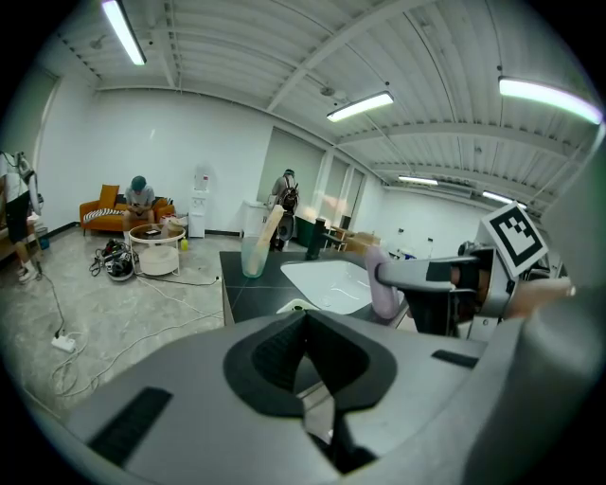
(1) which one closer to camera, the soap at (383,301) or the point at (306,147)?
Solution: soap at (383,301)
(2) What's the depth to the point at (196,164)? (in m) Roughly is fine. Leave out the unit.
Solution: 1.97
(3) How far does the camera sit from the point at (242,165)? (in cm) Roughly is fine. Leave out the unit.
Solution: 240
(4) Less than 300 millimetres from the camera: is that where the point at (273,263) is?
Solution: no
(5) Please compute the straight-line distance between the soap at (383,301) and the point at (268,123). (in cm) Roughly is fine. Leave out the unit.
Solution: 338
